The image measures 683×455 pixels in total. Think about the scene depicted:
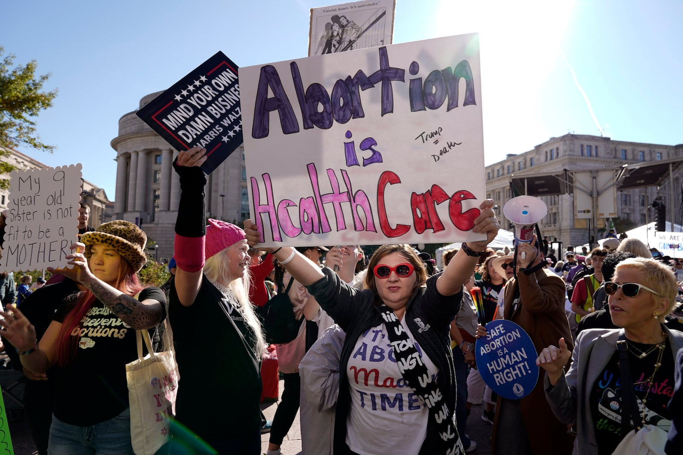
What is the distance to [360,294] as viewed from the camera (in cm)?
250

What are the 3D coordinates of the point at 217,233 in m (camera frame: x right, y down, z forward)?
(-0.77, 0.04, 2.75)

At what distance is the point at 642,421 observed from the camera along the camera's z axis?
7.02 ft

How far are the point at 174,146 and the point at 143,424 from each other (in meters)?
1.43

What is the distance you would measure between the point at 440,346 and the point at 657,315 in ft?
3.88

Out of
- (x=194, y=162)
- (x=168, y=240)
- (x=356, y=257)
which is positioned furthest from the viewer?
(x=168, y=240)

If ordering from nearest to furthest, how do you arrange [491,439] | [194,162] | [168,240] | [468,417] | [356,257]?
1. [194,162]
2. [491,439]
3. [356,257]
4. [468,417]
5. [168,240]

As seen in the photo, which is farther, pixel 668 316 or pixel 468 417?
pixel 468 417

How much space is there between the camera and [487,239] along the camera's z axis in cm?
206

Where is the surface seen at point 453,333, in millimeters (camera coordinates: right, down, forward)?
(1169, 1104, 4621)

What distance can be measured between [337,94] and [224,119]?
2.06ft

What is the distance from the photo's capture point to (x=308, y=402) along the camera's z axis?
8.57 ft

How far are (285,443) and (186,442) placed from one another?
2.55m

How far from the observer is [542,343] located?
330 centimetres

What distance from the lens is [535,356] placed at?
9.73 feet

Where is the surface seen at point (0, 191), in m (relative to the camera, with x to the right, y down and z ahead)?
(-12.67, -1.33, 16.47)

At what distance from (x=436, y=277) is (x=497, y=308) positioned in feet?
8.99

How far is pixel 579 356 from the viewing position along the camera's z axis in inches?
98.7

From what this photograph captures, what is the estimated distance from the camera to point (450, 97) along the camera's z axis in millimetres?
2174

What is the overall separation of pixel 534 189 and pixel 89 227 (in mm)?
15758

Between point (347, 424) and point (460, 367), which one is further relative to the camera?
point (460, 367)

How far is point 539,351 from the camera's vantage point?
3.33 m

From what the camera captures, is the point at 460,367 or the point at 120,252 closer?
the point at 120,252
